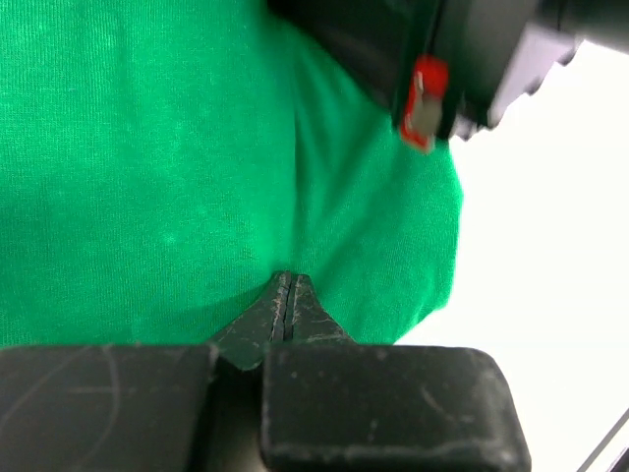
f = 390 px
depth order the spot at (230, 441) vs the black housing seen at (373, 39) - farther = The black housing seen at (373, 39)
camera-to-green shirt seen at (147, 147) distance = 116 millimeters
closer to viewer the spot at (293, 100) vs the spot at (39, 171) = The spot at (39, 171)
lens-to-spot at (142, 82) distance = 112 millimeters
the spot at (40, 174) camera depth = 103 millimeters
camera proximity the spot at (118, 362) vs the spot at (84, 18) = The spot at (118, 362)
